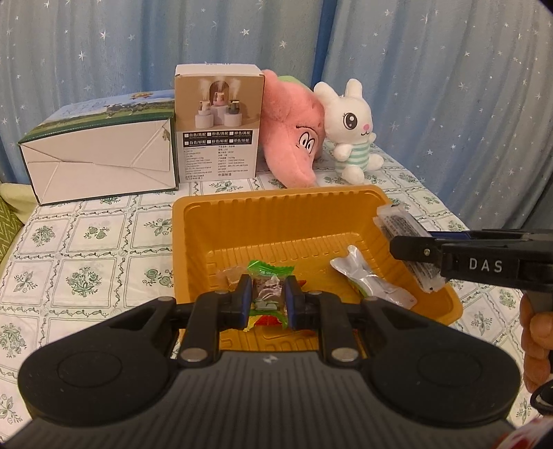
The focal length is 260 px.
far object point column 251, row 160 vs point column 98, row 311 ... Point column 251, row 160.
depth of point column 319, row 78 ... 55.3 cm.
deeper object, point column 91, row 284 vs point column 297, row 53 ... Point column 297, row 53.
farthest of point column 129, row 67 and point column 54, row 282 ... Point column 129, row 67.
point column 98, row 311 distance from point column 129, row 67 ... 61.7 cm.
